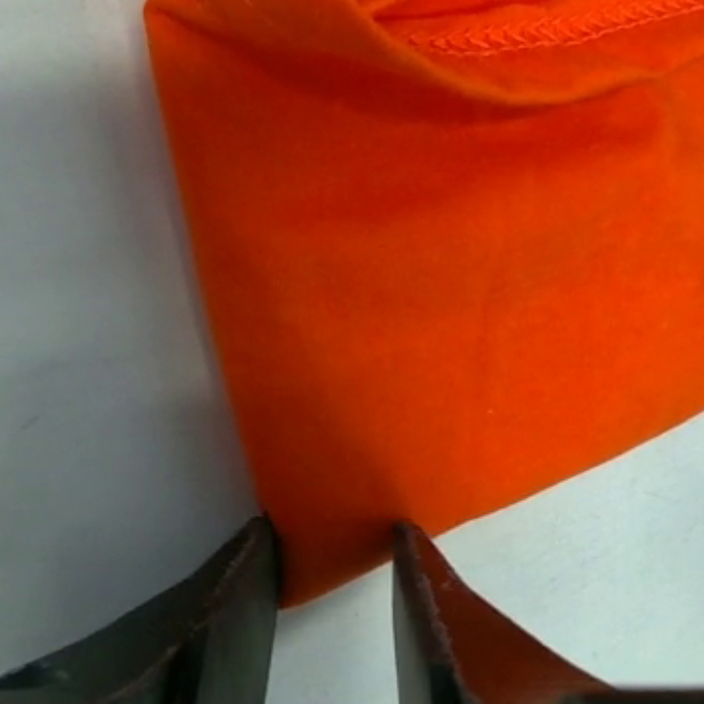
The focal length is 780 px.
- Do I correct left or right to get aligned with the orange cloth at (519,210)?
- Right.
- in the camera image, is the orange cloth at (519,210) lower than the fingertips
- No.
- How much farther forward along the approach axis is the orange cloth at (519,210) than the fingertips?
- ~4.9 centimetres.
